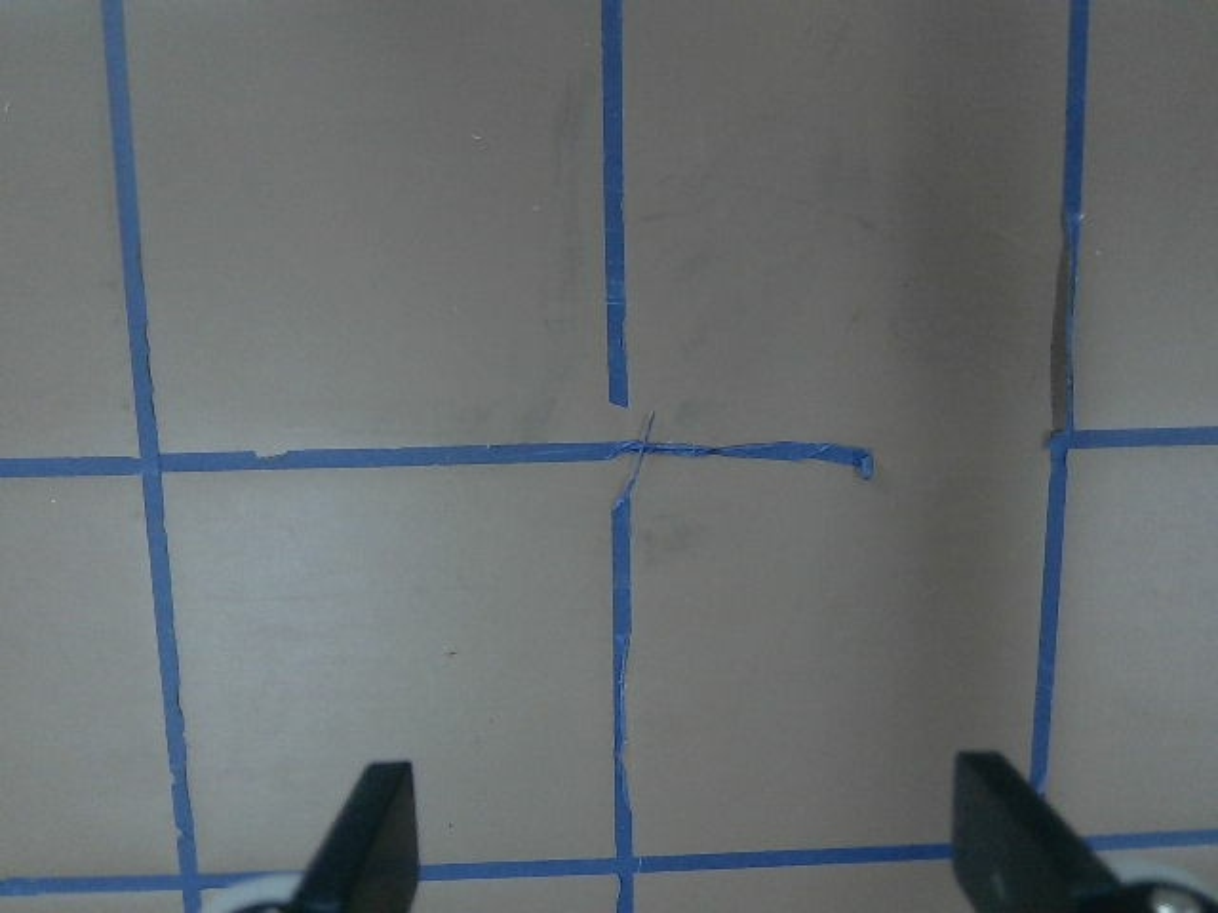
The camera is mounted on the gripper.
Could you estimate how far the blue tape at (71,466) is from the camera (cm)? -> 45.4 cm from the camera.
